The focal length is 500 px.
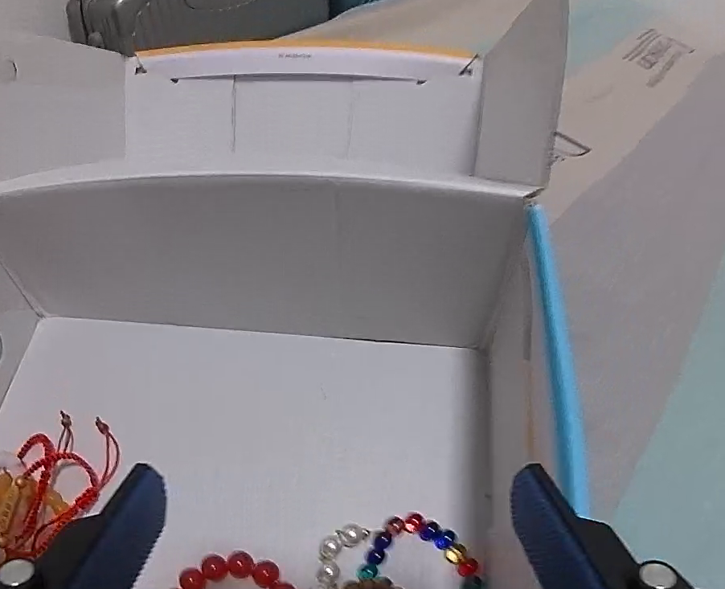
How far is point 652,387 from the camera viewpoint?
0.950ft

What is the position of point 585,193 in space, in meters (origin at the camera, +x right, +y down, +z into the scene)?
(0.216, -0.102, 0.441)

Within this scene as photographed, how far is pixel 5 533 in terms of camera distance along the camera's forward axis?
0.212 m

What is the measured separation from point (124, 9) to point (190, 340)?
1.953ft

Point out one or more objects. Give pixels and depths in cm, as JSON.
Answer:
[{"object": "box", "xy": [251, 269], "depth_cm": 27.4}]

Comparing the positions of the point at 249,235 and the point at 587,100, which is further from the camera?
the point at 587,100

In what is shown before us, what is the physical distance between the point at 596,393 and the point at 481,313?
0.095 metres

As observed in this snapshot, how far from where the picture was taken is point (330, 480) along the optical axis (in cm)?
25.2

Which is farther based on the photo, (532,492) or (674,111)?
(674,111)

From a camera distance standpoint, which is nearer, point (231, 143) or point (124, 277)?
point (124, 277)

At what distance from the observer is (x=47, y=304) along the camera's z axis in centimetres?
31.6

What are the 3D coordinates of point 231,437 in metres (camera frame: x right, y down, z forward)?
(-0.075, 0.081, 0.268)

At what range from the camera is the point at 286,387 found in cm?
29.0

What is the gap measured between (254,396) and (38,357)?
0.174 meters

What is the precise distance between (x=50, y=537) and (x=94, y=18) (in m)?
0.763

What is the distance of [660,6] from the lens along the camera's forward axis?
0.849m

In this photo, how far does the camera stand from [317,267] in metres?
0.268

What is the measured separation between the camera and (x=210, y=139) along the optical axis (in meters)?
0.448
